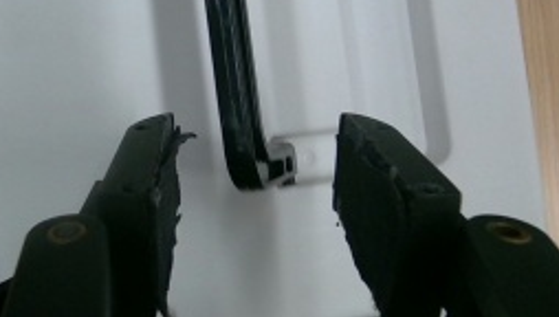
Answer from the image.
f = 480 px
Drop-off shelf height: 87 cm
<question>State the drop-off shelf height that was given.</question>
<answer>The drop-off shelf height is 87 cm.</answer>
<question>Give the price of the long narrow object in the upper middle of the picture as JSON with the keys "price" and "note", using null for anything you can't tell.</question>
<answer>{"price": null, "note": "The price can't be told from the photo."}</answer>
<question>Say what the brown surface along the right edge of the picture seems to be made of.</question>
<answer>It seems to be made of wood, or something with a wood-like finish.</answer>
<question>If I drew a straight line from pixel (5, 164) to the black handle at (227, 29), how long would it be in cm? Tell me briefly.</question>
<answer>It's about 7.1cm.</answer>
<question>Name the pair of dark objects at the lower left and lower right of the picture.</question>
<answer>Gripper fingers</answer>
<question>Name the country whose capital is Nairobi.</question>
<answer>Kenya</answer>
